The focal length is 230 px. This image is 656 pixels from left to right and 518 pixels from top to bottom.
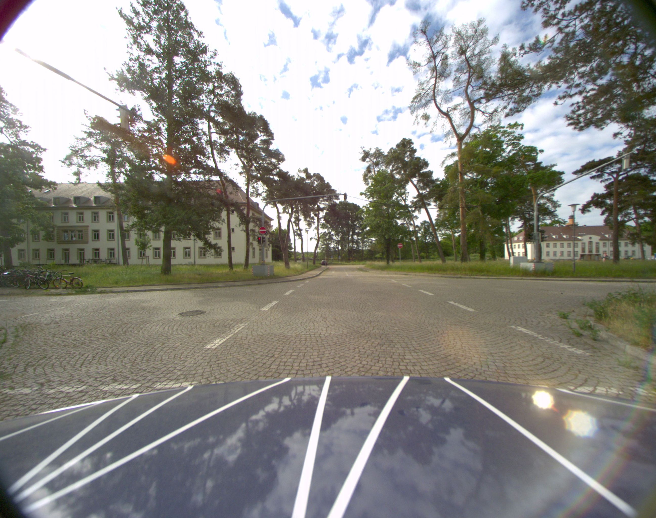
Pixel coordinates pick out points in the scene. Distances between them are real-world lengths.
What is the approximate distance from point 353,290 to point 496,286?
26.5 ft

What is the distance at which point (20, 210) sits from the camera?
18.3m

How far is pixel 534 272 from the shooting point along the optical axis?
17.9 meters

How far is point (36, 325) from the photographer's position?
653 centimetres

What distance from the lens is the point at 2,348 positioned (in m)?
4.81

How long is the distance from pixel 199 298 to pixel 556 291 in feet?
53.6

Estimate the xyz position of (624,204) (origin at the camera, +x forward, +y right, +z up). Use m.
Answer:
(21.94, 28.12, 5.42)

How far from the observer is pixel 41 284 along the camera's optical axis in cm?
1296

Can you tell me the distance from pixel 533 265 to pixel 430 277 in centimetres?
751

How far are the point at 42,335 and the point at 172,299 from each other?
14.4 feet

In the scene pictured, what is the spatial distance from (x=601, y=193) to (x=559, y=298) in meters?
30.2

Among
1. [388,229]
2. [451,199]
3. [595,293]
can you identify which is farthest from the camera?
[388,229]

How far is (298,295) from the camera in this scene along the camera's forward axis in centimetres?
1069

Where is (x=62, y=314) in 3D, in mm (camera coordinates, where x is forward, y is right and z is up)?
(7645, -8868, -1745)

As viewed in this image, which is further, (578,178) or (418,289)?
(578,178)

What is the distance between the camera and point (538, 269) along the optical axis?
17.8 m

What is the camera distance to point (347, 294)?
10412mm

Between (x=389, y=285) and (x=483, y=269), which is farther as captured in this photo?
(x=483, y=269)

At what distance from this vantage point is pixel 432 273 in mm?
22524

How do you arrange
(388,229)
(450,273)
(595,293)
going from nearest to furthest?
(595,293), (450,273), (388,229)

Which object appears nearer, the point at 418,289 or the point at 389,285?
the point at 418,289

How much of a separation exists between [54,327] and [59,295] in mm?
8072

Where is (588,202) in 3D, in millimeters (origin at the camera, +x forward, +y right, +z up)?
(27009, 30324, 6917)
